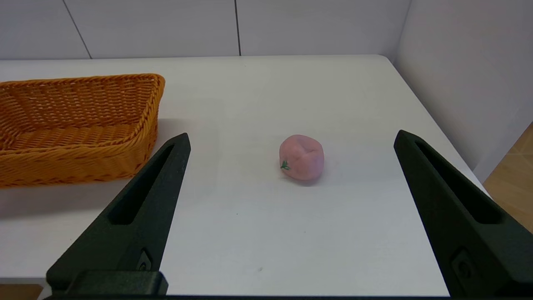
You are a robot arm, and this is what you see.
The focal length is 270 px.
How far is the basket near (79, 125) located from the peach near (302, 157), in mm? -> Around 400 millimetres, point to point.
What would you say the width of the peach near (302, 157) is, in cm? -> Probably around 6.0 centimetres.
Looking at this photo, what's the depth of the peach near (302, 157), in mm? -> The peach near (302, 157) sits about 353 millimetres away.
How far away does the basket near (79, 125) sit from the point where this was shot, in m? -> The basket near (79, 125) sits about 0.476 metres away.
